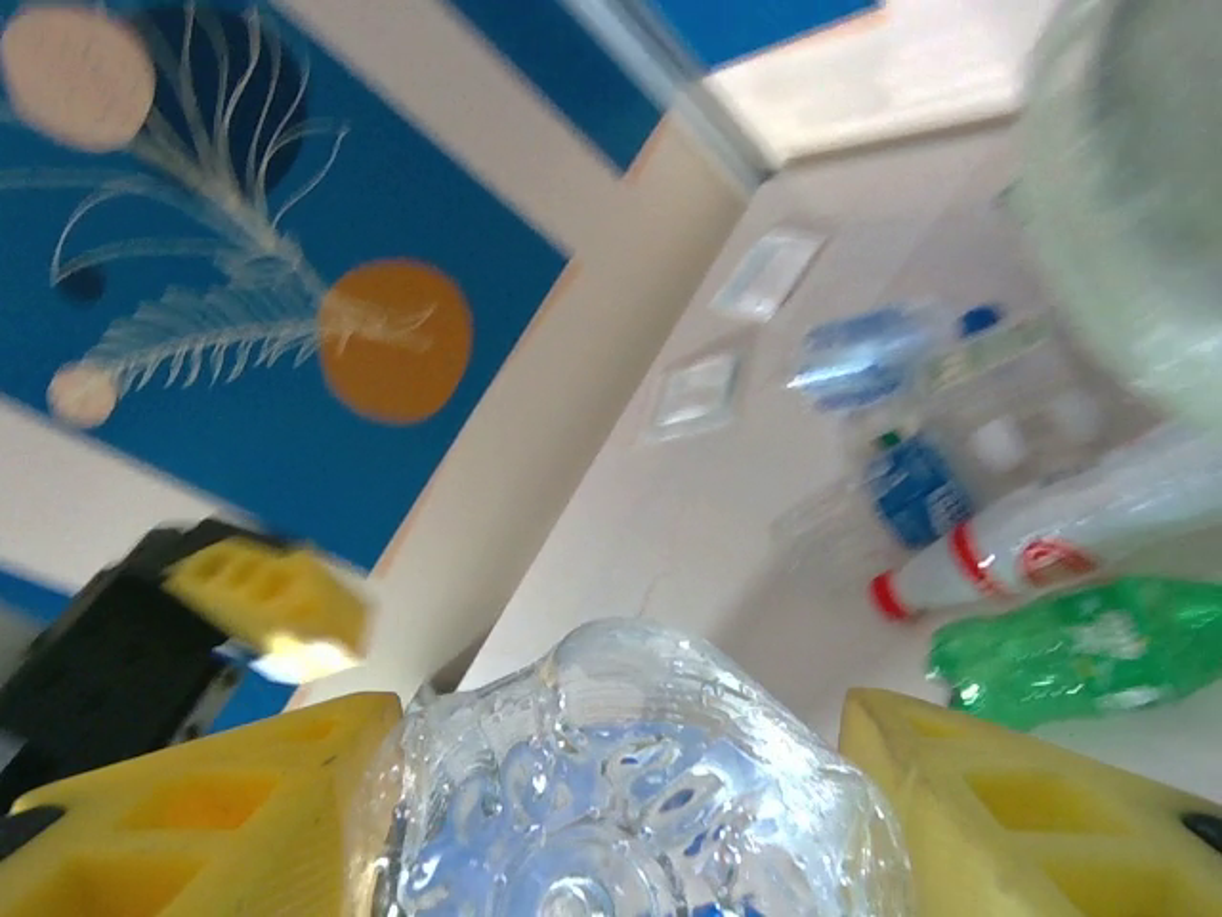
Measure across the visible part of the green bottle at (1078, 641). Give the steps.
Real span ~ 5.5 cm
Endpoints: (1069, 595), (1093, 715)
Span in the image = sqrt((1093 - 1069)**2 + (715 - 595)**2) = 122 px
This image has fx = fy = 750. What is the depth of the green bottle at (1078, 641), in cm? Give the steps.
Distance = focal length * real span / span in the image = 750 * 5.5 / 122 = 33.8 cm
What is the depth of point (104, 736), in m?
0.23
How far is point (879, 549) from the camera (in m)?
0.48
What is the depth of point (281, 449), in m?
0.72
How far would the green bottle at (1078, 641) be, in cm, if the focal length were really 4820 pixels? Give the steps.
Distance = focal length * real span / span in the image = 4820 * 5.5 / 122 = 217.3 cm
